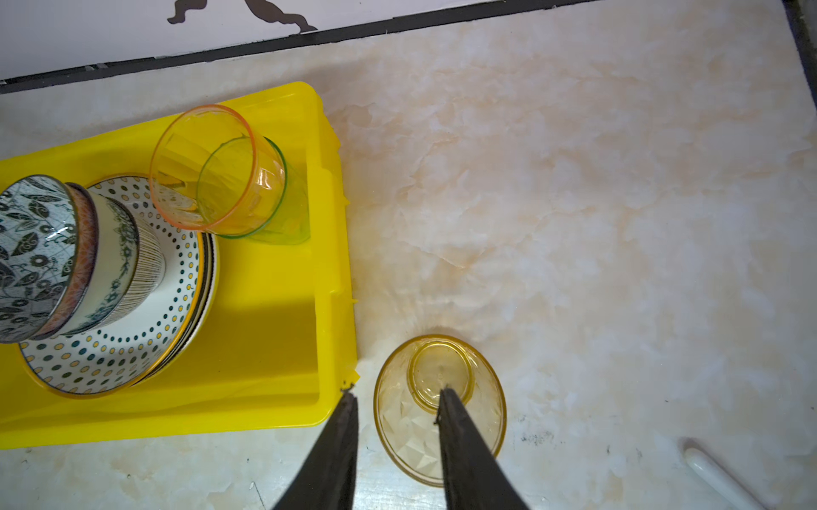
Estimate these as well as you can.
### In order to align with the white utensil at (716, 472), should the arm translate left or right?
Right

### Looking at this wrist-camera photo, should the end effector go up or down to be pointed right at the white utensil at (716, 472)?
Down

